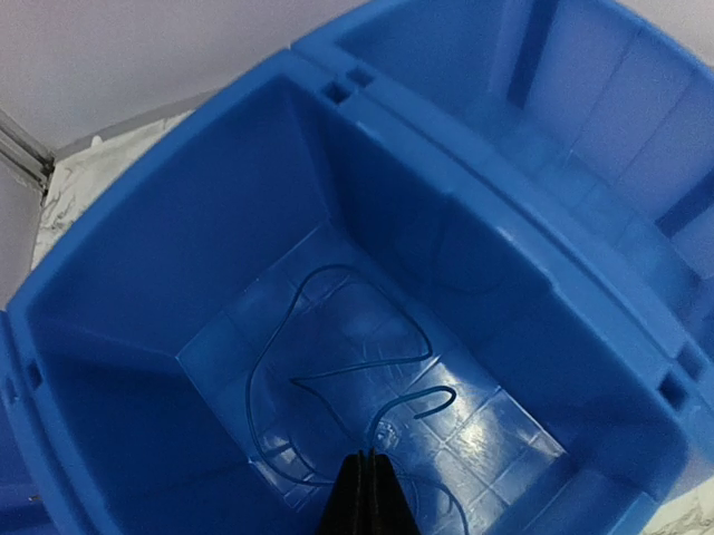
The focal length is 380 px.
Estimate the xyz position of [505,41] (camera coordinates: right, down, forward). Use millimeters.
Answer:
(88, -145, 192)

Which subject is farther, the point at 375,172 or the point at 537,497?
the point at 537,497

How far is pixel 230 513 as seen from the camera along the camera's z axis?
0.126 metres

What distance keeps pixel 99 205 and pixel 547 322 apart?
0.153 meters

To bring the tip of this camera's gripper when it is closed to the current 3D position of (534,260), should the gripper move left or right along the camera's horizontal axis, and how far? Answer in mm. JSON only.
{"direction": "right", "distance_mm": 42}

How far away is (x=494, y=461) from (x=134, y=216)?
196mm

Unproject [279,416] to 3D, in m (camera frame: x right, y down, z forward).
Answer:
(-0.044, 0.074, 0.186)

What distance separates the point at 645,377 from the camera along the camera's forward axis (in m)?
0.076

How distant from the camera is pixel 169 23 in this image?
0.717ft

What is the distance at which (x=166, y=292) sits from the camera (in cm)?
16.0

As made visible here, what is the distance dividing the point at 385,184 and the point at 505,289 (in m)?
0.053

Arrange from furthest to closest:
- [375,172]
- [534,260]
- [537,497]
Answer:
[537,497] → [375,172] → [534,260]

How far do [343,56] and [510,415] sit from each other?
0.180 metres

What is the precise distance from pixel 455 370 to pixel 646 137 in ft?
0.567

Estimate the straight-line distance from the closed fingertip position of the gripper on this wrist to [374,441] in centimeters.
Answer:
9.1

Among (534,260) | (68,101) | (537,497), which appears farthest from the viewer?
(68,101)

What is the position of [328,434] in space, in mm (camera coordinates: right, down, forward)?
(-18, 82, 181)

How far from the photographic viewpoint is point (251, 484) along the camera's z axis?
0.523 feet

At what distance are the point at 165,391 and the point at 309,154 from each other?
0.134m

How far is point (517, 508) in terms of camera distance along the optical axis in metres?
0.158

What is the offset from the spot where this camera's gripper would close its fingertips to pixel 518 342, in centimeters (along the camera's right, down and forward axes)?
(5.5, -2.9, 3.5)

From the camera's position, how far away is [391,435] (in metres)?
0.178

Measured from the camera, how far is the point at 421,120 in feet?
0.347

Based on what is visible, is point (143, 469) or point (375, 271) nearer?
point (143, 469)

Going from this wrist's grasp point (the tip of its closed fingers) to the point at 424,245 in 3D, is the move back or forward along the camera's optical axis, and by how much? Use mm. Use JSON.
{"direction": "forward", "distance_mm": 44}

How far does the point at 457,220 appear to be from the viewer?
0.339 feet

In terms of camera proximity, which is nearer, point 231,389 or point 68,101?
point 231,389
